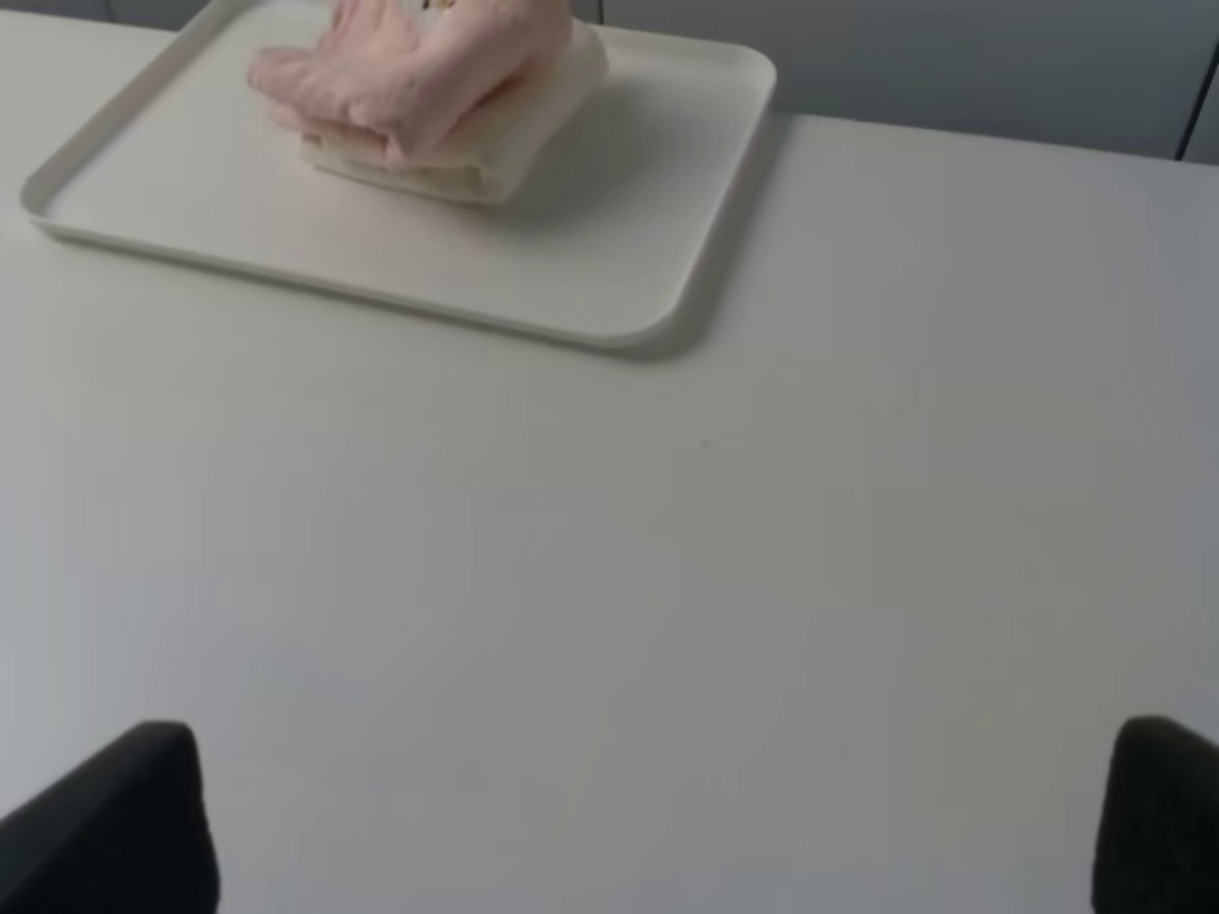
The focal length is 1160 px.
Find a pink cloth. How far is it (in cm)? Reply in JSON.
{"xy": [383, 86], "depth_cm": 54.3}
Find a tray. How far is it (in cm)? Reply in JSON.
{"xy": [179, 172], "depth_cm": 64.4}
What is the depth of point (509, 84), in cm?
58.2
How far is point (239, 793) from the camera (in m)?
0.412
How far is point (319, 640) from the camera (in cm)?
44.8
